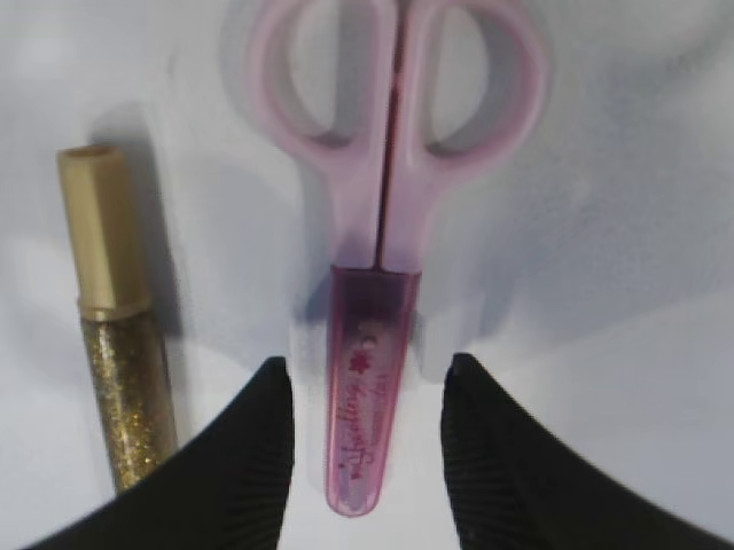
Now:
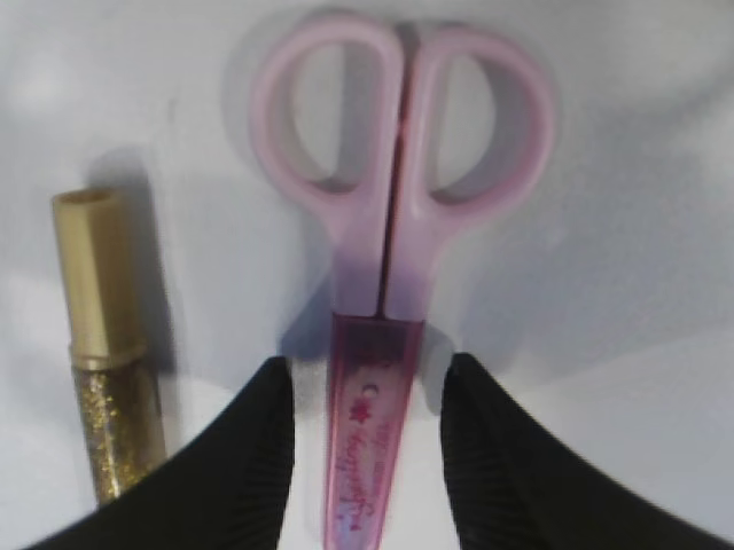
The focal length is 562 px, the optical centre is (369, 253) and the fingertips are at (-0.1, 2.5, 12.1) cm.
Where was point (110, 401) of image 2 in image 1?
[118, 352]
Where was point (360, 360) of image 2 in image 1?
[358, 312]
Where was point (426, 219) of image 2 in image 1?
[421, 172]
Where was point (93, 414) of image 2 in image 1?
[102, 364]
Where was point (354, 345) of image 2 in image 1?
[353, 297]
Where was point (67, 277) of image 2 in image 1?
[73, 231]
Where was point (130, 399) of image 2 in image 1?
[137, 350]
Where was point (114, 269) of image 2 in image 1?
[118, 223]
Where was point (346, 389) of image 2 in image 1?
[346, 340]
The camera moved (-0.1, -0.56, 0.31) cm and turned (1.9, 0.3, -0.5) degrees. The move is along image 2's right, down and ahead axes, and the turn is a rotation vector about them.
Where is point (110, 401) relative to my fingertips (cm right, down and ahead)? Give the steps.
Same point in image 1: (118, 352)
Lens distortion: small
Corrected for the turn = (118, 352) rotated by (-1.9, -0.3, 0.5) degrees = (112, 369)
Disparity in y = 369 - 401 = -32 px
Pixels from centre = 369 - 253 = 116 px
Depth = (focal length × move down - pixels from centre × move ahead) / disparity = (562 × (-0.56) - 116 × 0.31) / (-32) = (-314.72 - 35.96) / (-32) = -350.68 / (-32) = 11.0 cm
Right of the camera = (x - centre x) × depth / focal length = (110 - 369) × 11.0 / 562 = -5.1 cm
Down from the camera = (y - centre y) × depth / focal length = (401 - 253) × 11.0 / 562 = 2.9 cm
From the fingertips = (right, down, depth) - fingertips = (-5.1, 2.9, 11.0) - (-0.1, 2.5, 12.1) = (-5.0, 0.4, -1.1) cm
Between the fingers? maybe
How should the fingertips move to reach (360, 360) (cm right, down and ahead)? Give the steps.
Same point in image 1: (358, 312)
Lens distortion: small
Corrected for the turn = (358, 312) rotated by (-1.9, -0.3, 0.5) degrees = (354, 331)
Disparity in y = 331 - 360 = -29 px
Pixels from centre = 331 - 253 = 78 px
Depth = (focal length × move down - pixels from centre × move ahead) / disparity = (562 × (-0.56) - 78 × 0.31) / (-29) = (-314.72 - 24.18) / (-29) = -338.9 / (-29) = 11.7 cm
Right of the camera = (x - centre x) × depth / focal length = (360 - 369) × 11.7 / 562 = -0.2 cm
Down from the camera = (y - centre y) × depth / focal length = (360 - 253) × 11.7 / 562 = 2.2 cm
From the fingertips = (right, down, depth) - fingertips = (-0.2, 2.2, 11.7) - (-0.1, 2.5, 12.1) = (-0.1, -0.3, -0.4) cm
Between the fingers? yes
